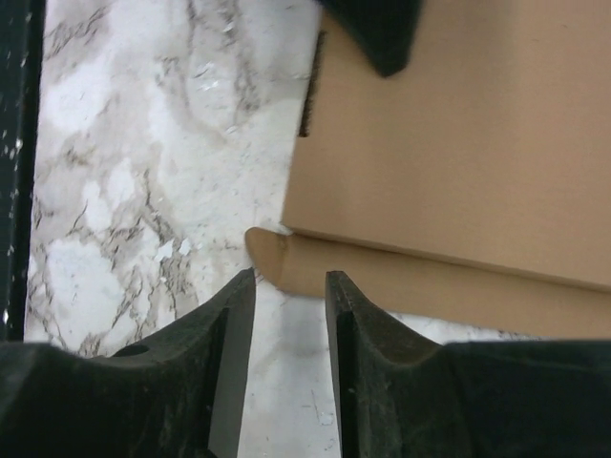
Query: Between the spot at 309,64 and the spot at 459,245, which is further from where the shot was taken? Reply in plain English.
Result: The spot at 309,64 sits farther back.
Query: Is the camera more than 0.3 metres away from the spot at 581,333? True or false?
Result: False.
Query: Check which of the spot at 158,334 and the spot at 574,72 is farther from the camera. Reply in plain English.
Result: The spot at 574,72 is farther.
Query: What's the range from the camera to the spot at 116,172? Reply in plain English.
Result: 0.199 metres or so.
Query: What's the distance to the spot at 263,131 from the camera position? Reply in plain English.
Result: That's 0.199 metres.
